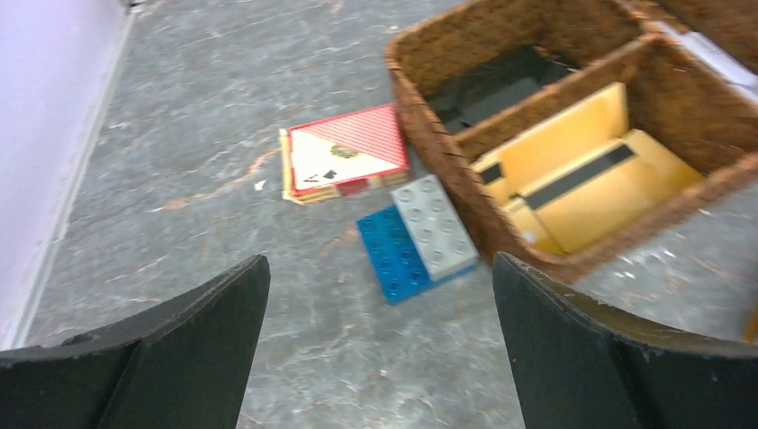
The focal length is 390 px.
the wicker basket @ (x=687, y=109) forward distance from tips along the approach axis: 12.3 centimeters
the wicker basket @ (x=687, y=109) lateral side vs the fingertips: right
